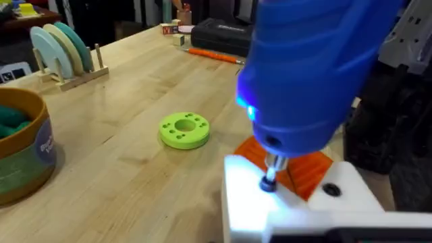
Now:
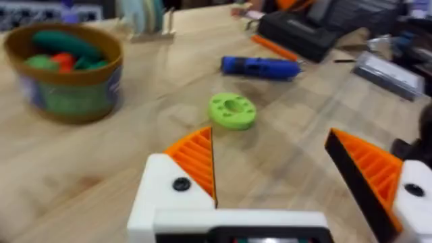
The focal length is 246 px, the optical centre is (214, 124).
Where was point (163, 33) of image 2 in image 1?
[95, 71]
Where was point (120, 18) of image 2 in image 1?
[43, 68]
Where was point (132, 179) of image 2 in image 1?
out of view
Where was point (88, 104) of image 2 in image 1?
[18, 176]
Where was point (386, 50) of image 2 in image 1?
hidden
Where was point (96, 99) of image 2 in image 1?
[26, 168]
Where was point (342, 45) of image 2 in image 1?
hidden
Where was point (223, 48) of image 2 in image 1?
[162, 69]
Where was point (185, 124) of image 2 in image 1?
[139, 160]
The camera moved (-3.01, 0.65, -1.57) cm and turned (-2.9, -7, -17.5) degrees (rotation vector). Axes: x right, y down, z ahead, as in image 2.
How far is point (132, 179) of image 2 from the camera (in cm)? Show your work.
Same point in image 1: out of view, so can't triangulate
Depth ≈ 31.6 cm
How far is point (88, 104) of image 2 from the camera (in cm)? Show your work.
Same point in image 1: (18, 176)
Lens distortion: small
Corrected for the turn = (18, 176) rotated by (2.9, 7, 17.5) degrees = (59, 108)
Shift in x = 59 − 88 = -29 px
Pixels from centre = 59 − 214 = -155 px
Depth = (focal length × move right − pixels from centre × move ahead) ÷ shift = (246 × (-3.01) − (-155) × (-1.57)) ÷ (-29) = (-740.46 − 243.35) ÷ (-29) = -983.81 ÷ (-29) = 33.9 cm
